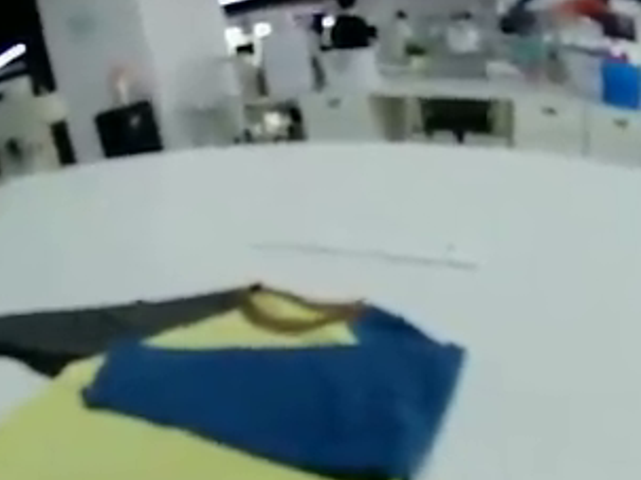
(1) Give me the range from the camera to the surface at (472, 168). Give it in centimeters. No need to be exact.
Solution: Depth: 86 cm.
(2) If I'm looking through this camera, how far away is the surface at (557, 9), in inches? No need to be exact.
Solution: I'd say 198 in.
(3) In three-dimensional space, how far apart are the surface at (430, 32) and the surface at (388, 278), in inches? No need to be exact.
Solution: Approximately 242 in.
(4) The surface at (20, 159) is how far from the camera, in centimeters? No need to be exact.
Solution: It's 490 cm away.
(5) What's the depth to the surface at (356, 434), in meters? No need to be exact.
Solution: Roughly 0.28 m.
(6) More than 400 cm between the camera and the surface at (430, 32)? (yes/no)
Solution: yes
